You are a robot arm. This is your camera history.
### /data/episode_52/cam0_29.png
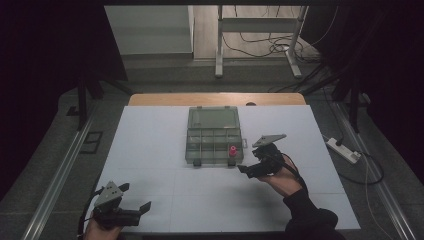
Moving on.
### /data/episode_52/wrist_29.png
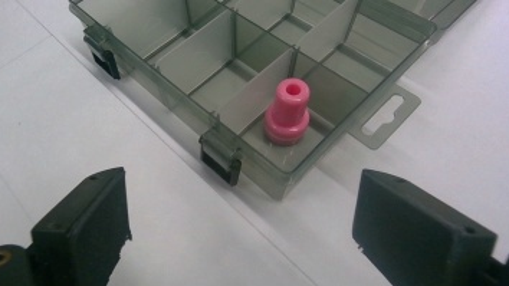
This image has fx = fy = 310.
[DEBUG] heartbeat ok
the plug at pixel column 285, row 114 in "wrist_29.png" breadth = 1 inch.
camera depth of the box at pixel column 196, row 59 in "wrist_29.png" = 8 inches.
